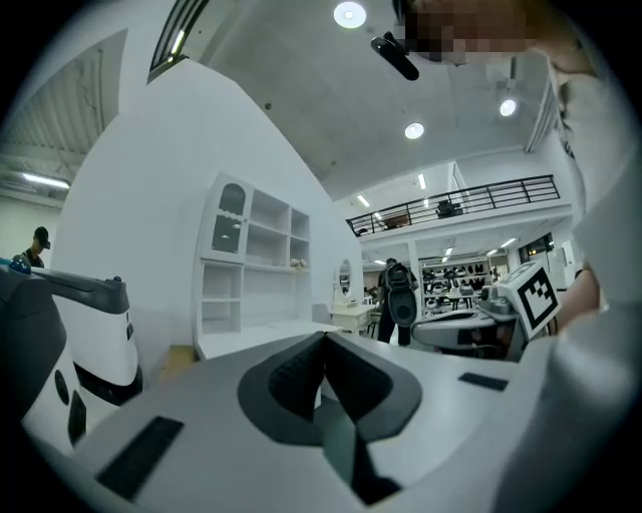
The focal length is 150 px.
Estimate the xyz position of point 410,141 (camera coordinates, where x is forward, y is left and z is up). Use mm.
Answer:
(3627, -2792, 3640)

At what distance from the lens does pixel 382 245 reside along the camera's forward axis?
4470 millimetres

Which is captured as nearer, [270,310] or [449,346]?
[449,346]

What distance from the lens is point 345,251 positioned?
2570 millimetres

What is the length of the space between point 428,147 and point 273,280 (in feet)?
18.766

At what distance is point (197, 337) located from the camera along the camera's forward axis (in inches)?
26.90

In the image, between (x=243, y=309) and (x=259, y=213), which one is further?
(x=259, y=213)

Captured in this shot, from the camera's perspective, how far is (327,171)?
524.7 centimetres

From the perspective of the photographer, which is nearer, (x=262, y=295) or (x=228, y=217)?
(x=228, y=217)

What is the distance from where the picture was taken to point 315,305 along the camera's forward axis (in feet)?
5.821

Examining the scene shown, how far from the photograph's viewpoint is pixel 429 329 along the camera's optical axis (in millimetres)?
160

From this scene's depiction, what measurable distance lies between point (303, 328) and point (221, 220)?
3.379 ft

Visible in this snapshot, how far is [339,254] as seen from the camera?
2393 mm

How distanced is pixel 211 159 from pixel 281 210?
824 mm

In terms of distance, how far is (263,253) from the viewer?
1367 millimetres

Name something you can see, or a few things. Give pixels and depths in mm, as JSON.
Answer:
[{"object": "desk", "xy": [251, 336], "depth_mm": 918}]

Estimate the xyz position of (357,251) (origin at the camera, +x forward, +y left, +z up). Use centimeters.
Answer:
(295.8, -72.2, 11.8)

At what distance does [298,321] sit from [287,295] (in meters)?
0.290
